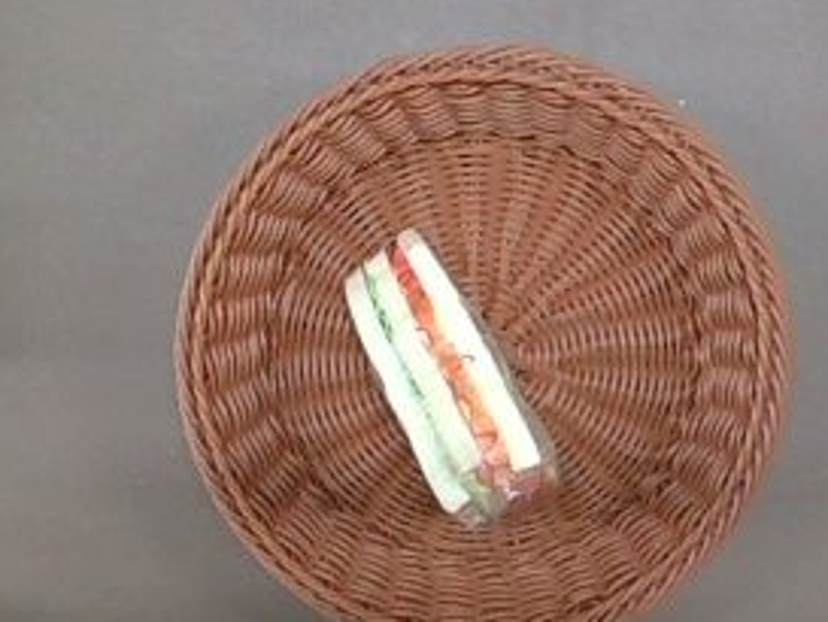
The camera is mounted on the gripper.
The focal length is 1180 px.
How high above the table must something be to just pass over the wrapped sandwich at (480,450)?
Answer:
5.2 in
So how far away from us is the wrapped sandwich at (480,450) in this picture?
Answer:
19.8 in
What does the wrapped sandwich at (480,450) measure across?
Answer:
2.1 in
